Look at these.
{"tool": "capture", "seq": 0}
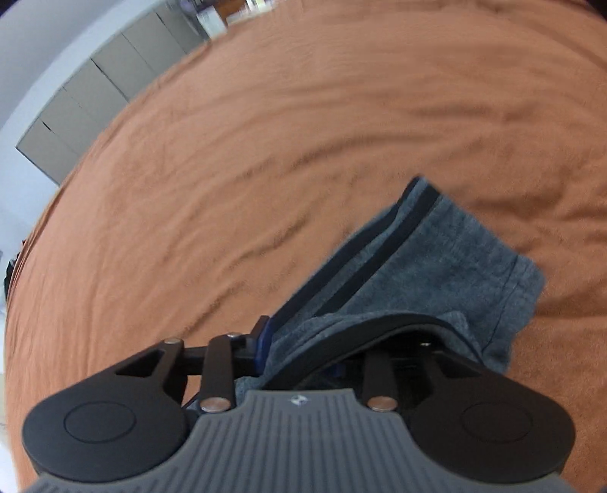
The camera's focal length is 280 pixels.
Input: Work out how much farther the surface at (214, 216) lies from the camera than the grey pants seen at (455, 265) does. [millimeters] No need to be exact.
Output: 170 mm
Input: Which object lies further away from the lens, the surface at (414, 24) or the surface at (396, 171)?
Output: the surface at (414, 24)
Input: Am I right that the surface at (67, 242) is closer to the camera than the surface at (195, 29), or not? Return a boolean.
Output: true
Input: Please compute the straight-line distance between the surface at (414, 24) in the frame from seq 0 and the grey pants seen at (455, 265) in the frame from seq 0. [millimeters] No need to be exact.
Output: 538 mm
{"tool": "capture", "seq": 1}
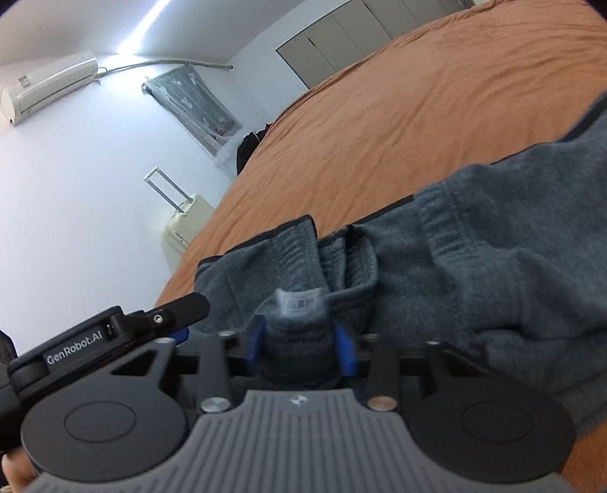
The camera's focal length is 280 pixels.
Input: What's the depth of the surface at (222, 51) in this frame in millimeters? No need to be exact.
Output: 2933 mm
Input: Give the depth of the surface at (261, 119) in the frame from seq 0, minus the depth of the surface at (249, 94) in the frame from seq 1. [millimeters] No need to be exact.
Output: -3096 mm
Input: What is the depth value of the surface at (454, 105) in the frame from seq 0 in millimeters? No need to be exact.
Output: 254 mm
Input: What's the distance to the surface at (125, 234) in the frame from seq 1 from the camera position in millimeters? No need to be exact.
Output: 1586 mm
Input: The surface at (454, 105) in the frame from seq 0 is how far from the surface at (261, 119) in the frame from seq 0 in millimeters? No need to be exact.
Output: 264 mm
